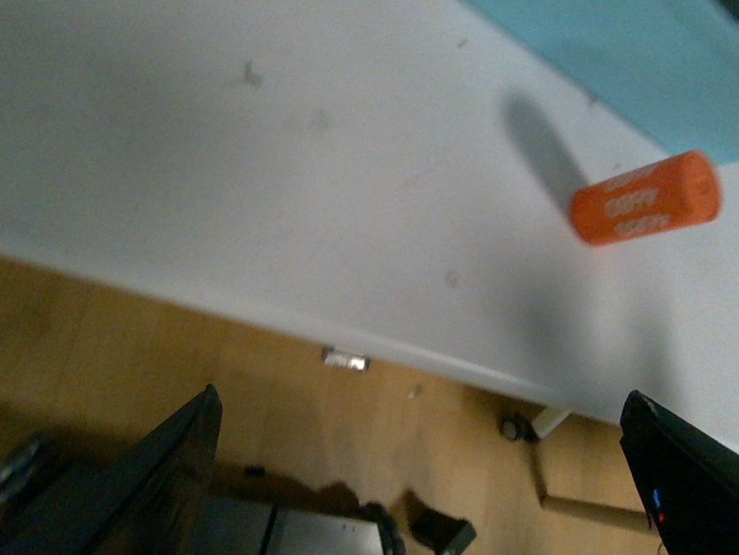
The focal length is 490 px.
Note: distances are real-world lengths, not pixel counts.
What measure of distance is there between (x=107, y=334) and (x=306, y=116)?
80.9cm

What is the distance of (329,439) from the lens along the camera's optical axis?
1072 millimetres

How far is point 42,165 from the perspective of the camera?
196 mm

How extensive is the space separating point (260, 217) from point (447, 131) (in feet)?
0.457

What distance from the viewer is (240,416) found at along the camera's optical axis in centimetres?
99.2

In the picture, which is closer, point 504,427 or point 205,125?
point 205,125

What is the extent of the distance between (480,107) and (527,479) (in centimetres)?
124.4

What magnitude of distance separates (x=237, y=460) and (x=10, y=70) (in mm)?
902

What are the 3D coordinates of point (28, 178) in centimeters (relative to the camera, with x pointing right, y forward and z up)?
(-13.5, 19.3, 3.9)

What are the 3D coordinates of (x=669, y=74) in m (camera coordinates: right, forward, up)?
(0.213, 0.351, 0.144)

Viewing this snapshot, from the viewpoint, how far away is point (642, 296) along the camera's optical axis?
387 millimetres

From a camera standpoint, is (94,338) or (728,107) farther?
(94,338)

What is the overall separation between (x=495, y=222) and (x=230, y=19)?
19.1 cm

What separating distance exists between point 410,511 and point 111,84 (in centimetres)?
113.3

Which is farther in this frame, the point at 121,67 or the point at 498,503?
the point at 498,503

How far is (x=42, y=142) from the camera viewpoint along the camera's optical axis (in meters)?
0.198

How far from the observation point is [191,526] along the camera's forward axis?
8.7 cm

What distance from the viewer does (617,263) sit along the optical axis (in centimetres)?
37.8

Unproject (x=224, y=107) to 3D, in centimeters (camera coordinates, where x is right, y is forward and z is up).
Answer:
(-7.0, 23.9, 8.2)

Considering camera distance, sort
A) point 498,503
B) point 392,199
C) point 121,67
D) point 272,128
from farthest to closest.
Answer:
point 498,503 → point 392,199 → point 272,128 → point 121,67

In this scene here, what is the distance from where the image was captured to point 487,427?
1287 mm

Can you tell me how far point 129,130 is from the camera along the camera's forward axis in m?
0.215

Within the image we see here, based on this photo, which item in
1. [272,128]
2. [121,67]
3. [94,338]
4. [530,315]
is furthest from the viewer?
[94,338]
